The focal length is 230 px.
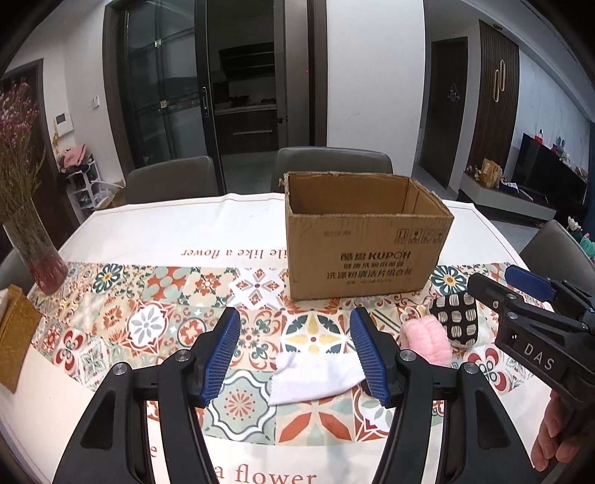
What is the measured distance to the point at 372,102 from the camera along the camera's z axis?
1071 mm

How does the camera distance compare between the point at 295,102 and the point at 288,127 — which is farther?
the point at 288,127

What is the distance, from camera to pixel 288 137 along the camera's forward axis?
4.857 feet

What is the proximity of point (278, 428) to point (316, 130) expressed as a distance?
138.7 centimetres

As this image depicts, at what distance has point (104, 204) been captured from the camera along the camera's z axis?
4.201 feet

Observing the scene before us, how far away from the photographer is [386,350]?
0.263 feet

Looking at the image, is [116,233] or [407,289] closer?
[407,289]

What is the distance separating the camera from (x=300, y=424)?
213mm

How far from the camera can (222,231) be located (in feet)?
1.661

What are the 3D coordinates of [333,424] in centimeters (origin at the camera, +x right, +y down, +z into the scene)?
(4.5, 20.2, 21.2)

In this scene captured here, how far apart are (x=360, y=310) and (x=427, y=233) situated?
0.224 metres

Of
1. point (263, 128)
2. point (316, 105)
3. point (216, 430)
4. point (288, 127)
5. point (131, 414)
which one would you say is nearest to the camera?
point (131, 414)

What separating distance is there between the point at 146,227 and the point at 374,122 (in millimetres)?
1295

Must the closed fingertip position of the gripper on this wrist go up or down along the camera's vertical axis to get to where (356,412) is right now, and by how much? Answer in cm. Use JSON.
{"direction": "down", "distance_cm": 15.8}

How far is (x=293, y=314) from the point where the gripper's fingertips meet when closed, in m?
0.215

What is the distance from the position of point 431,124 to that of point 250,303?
3.624m

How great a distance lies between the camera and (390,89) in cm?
99.6

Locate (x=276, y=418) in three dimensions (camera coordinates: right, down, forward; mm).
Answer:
(-22, 196, 220)

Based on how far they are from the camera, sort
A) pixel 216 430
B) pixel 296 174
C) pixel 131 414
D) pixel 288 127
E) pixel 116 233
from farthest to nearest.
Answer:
1. pixel 288 127
2. pixel 116 233
3. pixel 296 174
4. pixel 216 430
5. pixel 131 414

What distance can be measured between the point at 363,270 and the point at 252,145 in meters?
3.295

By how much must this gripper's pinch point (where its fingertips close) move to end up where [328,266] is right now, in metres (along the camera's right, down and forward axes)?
(0.045, -0.017, 0.174)

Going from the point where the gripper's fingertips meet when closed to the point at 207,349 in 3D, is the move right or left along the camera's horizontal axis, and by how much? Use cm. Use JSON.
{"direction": "left", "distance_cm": 3.5}

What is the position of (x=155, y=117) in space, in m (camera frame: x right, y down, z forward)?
(-1.020, -0.990, 1.220)

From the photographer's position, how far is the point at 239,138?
9.893 ft

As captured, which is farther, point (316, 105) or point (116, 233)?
point (316, 105)

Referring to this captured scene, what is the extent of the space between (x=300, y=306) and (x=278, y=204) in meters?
0.330

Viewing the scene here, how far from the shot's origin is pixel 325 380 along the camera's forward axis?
254 mm
